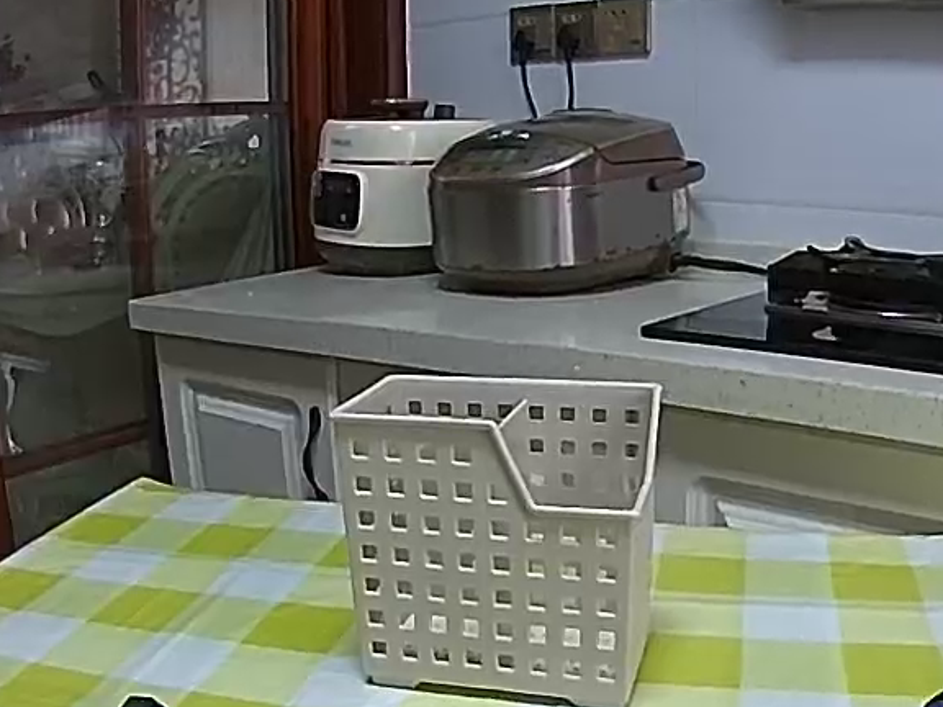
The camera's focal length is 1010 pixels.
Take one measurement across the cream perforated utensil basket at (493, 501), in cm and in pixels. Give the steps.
Real span ≈ 16.1 cm
Edges: (482, 688), (497, 381)
Apparent span = √((497 - 482)² + (688 - 381)²) = 307 px
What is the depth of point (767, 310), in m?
1.009
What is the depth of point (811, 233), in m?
1.347
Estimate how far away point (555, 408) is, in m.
0.528
